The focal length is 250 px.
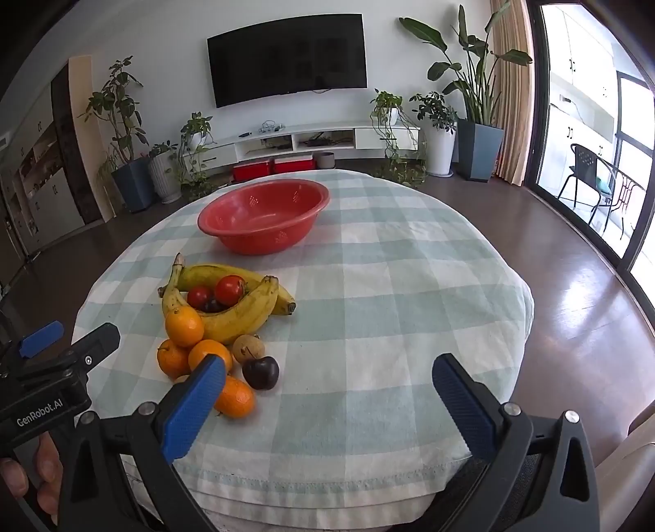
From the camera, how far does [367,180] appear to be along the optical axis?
53.6cm

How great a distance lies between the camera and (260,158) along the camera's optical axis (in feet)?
6.542

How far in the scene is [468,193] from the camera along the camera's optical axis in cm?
165.7

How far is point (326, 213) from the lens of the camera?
0.417 metres

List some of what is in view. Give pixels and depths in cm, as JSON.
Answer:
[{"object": "dark cherry", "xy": [260, 373], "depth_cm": 17.9}]

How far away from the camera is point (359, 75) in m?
1.572

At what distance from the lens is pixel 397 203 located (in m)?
0.434

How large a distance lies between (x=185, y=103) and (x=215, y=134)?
486 millimetres

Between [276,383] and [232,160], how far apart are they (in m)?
2.162

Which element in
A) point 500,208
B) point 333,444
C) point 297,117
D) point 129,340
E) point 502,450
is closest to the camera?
point 502,450

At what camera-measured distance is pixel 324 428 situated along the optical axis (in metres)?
0.164

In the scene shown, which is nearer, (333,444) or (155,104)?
(333,444)

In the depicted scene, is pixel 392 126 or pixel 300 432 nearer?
pixel 300 432

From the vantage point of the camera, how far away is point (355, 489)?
0.407ft

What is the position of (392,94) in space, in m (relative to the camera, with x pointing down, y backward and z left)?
(-1.553, -1.572, -0.527)

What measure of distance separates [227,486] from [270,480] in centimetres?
3.3

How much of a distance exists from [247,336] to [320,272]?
12.7cm

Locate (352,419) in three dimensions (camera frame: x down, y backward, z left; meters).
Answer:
(0.101, -0.168, -0.018)
